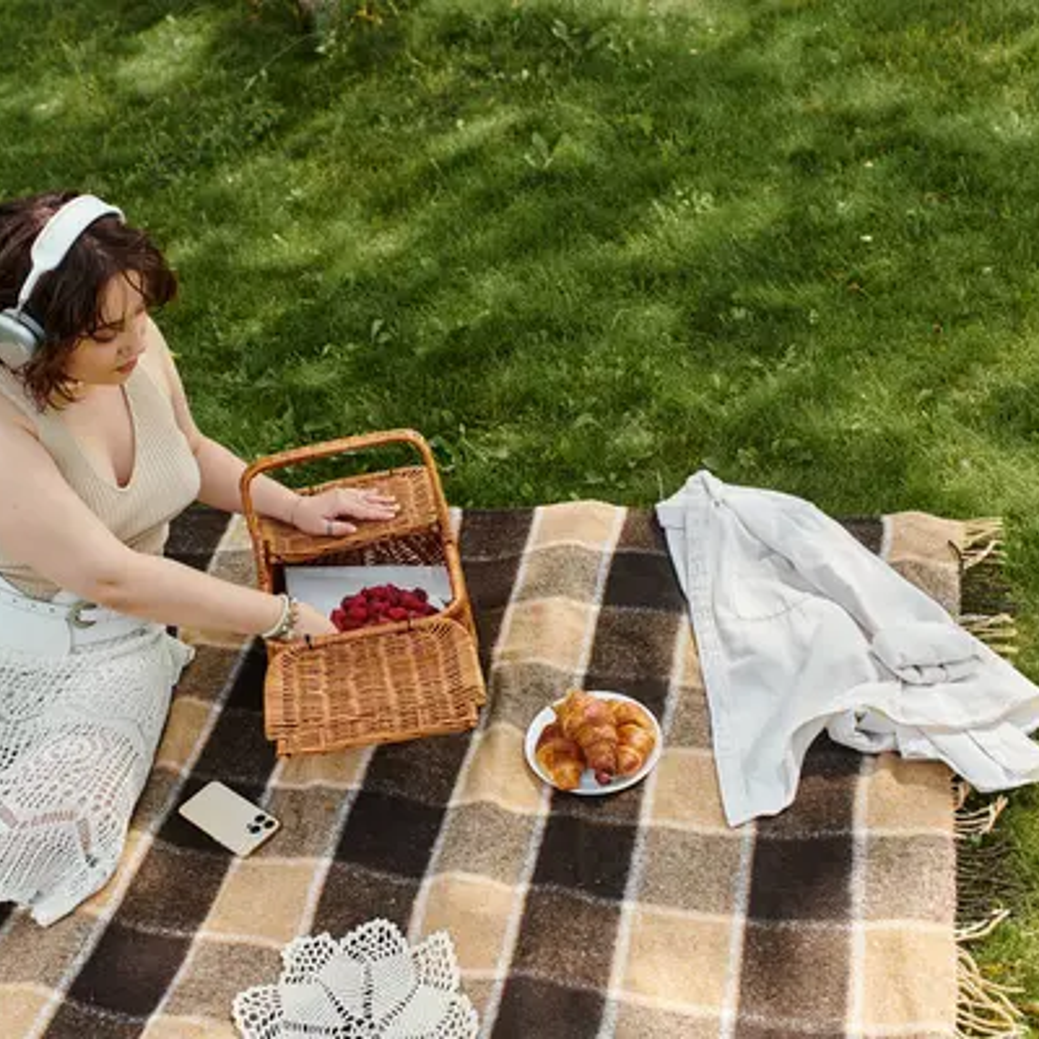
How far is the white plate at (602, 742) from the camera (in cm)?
383.0
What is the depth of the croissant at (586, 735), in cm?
375.0
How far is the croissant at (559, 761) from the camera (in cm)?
380.1
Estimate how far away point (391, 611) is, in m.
4.043
